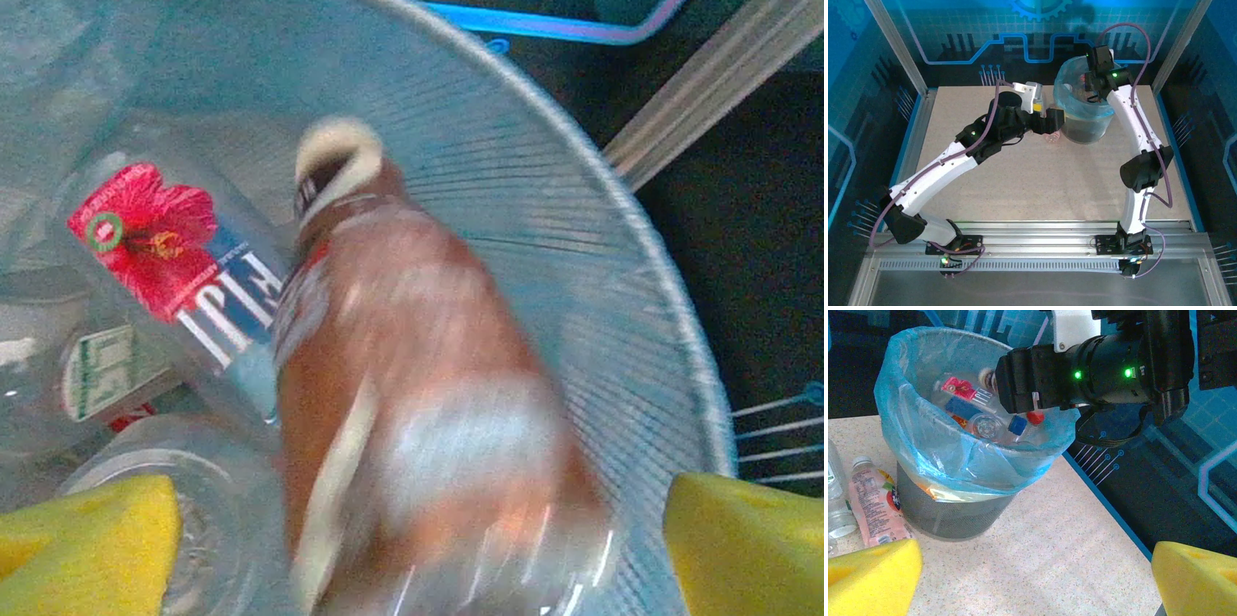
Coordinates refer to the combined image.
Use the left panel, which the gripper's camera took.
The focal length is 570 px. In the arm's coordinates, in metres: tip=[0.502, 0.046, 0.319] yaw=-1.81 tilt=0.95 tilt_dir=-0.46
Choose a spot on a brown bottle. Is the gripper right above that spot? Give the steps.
Brown bottle: pixel (411, 432)
Going straight down, the gripper lands at: (400, 510)
Error right in the image ≈ 0.003 m
Error up in the image ≈ 0.015 m
Image right, in the arm's axes = (cos(yaw), sin(yaw)) = (cos(-1.81), sin(-1.81)) = (-0.237, -0.972)
Image up, in the arm's axes = (-sin(yaw), cos(yaw)) = (0.972, -0.237)
Move = error right × image right + error up × image up = 0.003 × (-0.237, -0.972) + 0.015 × (0.972, -0.237) = (0.014, -0.006) m
New position = tip + move = (0.502, 0.046) + (0.014, -0.006) = (0.516, 0.040) m
Distance to move = √(0.014² + (-0.006)²) = 0.015 m
Lined up (within 0.02 m)? 0.015 < 0.02, so yes
